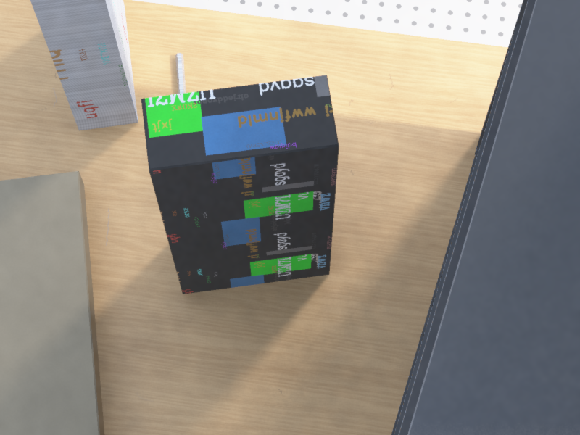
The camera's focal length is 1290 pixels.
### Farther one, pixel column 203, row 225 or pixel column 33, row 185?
pixel column 33, row 185

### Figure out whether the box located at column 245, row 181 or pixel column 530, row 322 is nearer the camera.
pixel column 530, row 322

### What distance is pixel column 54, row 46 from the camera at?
~71.4 centimeters

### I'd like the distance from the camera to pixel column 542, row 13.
~31.5 centimeters

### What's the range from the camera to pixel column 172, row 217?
~65.8 centimeters

